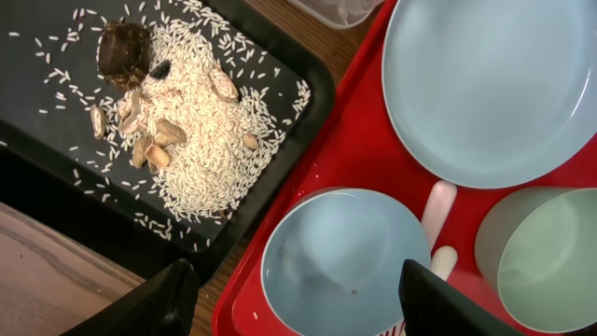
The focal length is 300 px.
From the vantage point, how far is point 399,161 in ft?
0.80

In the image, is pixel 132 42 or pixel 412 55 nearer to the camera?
pixel 132 42

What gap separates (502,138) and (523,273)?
0.429 ft

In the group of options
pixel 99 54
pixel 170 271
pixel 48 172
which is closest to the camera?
pixel 170 271

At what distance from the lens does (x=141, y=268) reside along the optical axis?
210 millimetres

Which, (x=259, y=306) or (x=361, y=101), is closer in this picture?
(x=361, y=101)

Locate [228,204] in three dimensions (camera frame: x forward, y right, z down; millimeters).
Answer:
(240, -56, 28)

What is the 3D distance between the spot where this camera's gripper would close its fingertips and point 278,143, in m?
0.15

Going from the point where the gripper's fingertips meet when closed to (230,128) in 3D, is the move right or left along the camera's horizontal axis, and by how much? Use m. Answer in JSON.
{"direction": "left", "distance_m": 0.049}

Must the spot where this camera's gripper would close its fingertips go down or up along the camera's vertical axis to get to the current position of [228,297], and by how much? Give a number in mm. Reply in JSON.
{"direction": "down", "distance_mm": 70}

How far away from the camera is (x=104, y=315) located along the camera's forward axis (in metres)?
0.06

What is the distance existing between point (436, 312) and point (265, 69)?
0.19 m

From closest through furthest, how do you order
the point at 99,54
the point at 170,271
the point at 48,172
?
the point at 170,271
the point at 99,54
the point at 48,172

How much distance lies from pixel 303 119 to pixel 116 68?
5.07 inches

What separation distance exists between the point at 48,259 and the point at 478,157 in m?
0.36

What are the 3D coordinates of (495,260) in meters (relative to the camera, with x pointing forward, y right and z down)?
(0.226, 0.149, 0.069)

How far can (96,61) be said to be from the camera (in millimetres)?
208

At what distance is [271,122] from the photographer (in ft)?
0.75

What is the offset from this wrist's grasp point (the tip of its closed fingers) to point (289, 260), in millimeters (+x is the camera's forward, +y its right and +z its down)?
(157, -7, 43)

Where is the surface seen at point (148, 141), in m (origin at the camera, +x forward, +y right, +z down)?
(0.218, -0.108, -0.020)

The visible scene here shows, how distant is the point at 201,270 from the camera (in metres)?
0.23

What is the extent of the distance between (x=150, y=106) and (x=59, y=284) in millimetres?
172

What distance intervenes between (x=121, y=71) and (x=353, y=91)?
15.9 cm

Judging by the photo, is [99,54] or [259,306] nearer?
[99,54]

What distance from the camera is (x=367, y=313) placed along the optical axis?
9.36 inches

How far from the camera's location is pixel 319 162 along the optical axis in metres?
0.24

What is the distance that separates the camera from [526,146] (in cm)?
24.6
